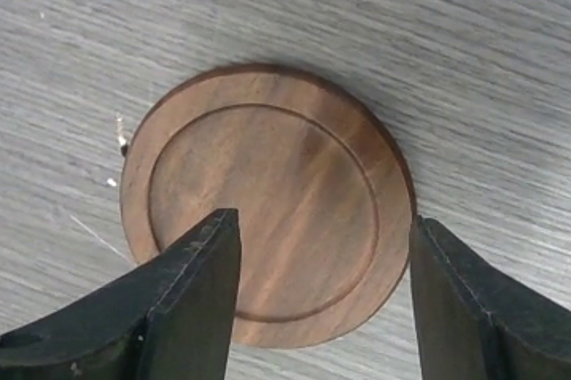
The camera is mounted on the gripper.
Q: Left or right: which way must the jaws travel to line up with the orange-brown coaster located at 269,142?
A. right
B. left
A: B. left
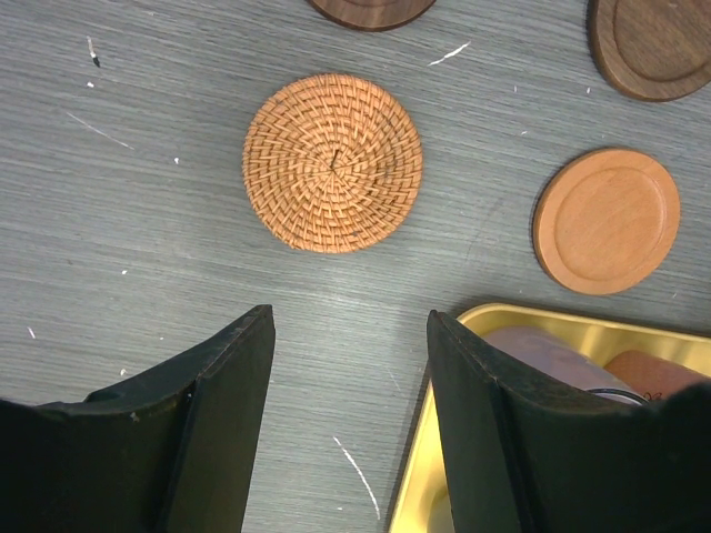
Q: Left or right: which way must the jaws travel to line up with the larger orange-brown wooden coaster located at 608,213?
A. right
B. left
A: A. right
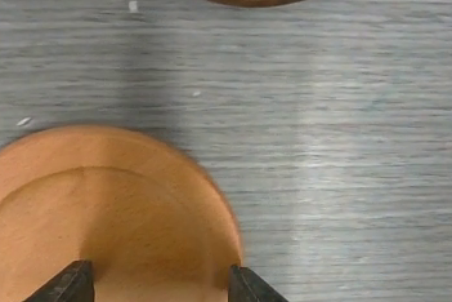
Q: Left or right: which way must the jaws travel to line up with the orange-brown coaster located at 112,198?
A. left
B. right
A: A. left
